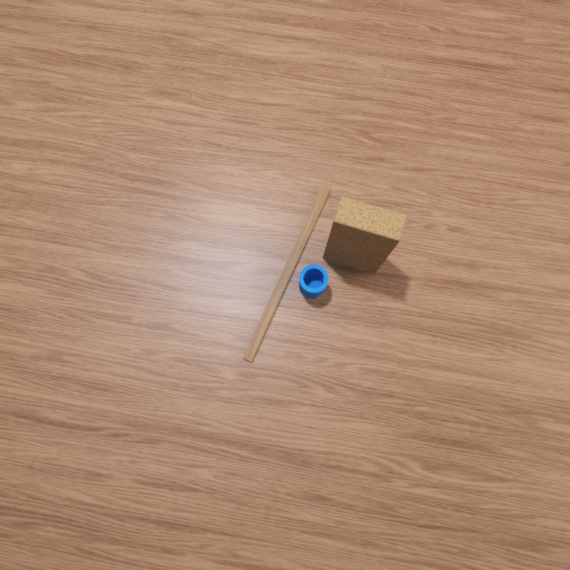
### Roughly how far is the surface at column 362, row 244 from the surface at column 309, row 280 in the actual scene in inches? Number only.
3.2

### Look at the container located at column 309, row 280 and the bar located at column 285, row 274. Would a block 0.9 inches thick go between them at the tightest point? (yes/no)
no

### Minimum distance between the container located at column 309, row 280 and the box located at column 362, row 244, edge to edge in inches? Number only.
0.8

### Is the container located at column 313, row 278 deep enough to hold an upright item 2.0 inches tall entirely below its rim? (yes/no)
no

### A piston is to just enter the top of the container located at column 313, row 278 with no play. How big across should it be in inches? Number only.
0.8

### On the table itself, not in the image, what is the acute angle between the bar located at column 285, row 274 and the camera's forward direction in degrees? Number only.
23

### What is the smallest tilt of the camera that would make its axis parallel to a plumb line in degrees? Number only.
15

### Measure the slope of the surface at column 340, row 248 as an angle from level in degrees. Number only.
90

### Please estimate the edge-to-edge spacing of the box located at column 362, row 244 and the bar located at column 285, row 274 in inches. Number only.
0.8

